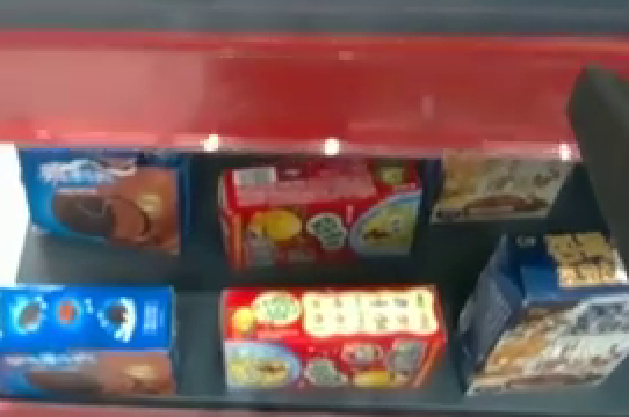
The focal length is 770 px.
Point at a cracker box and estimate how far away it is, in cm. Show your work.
Location: (307, 337)
Opposite edges: (224, 340), (444, 337)
Size in the image = sqrt((444 - 224)^2 + (340 - 337)^2) = 220 px
Physical size: about 14.6 cm
Distance from the camera = focal length * physical size / size in the image = 770 * 14.6 / 220 = 51.1 cm
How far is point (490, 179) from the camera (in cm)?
59.2
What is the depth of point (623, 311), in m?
0.459
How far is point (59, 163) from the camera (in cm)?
58.5
